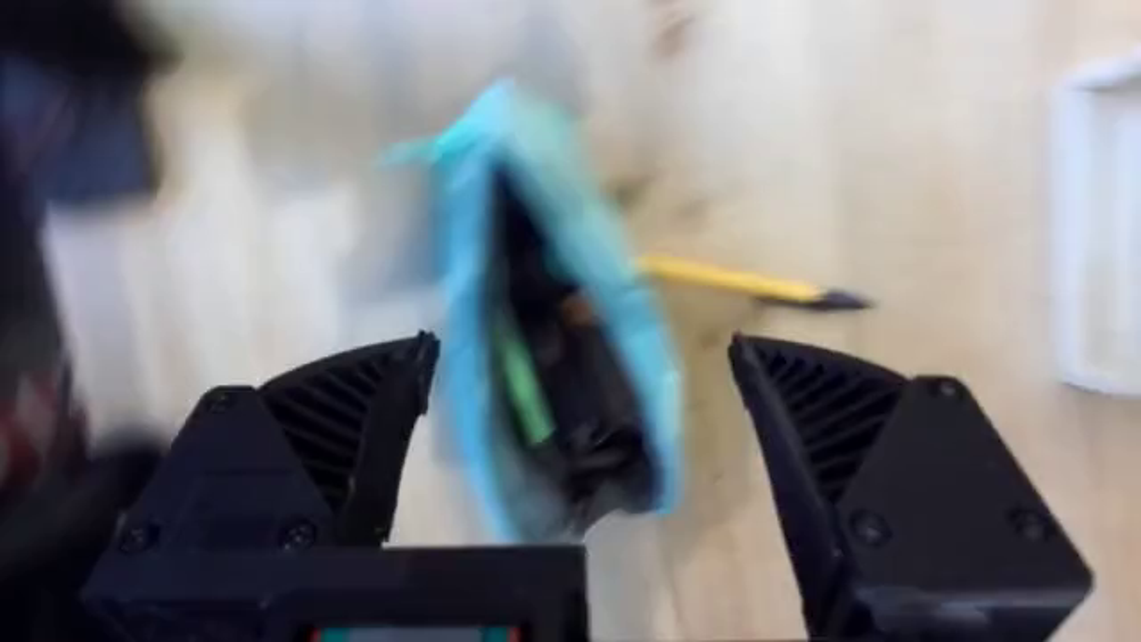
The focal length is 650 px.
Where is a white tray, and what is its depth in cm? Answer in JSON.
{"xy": [1106, 222], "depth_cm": 37.3}
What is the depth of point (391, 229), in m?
0.378
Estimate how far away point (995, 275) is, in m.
0.383
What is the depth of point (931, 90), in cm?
37.4
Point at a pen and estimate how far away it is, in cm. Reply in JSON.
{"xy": [749, 282], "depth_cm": 37.9}
